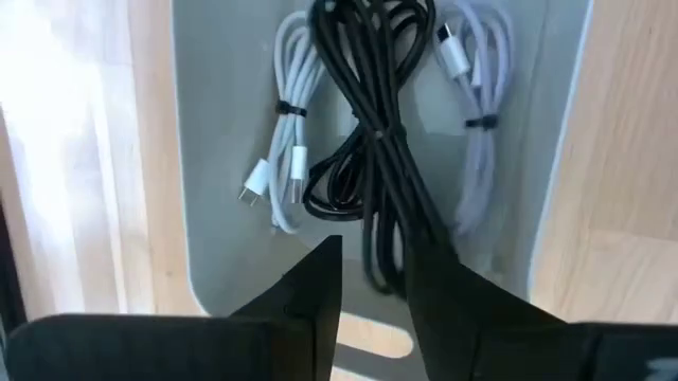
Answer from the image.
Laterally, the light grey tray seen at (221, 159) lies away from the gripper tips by 6.5 cm to the left.
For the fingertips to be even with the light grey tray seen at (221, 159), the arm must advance 5.6 cm.
